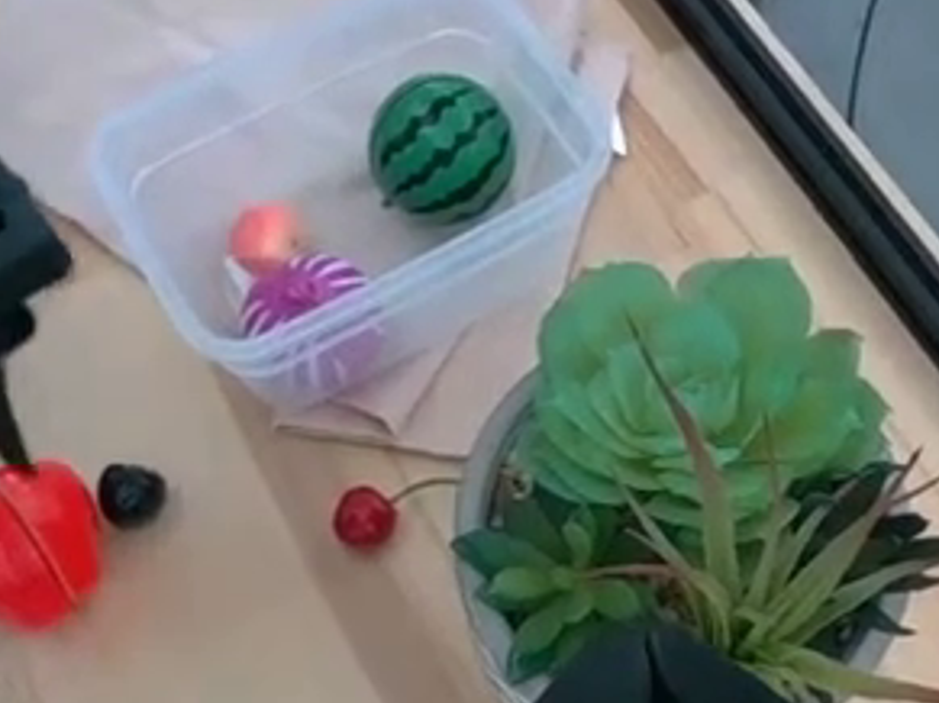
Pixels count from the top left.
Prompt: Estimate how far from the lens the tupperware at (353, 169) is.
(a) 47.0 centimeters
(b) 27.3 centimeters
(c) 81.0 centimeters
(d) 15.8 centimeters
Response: a

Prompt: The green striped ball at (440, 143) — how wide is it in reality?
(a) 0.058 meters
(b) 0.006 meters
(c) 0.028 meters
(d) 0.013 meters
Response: a

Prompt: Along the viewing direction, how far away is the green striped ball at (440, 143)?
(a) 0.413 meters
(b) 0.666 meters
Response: a

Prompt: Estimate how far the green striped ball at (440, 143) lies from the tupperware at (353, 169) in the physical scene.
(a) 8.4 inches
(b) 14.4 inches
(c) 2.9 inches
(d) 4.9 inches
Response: c

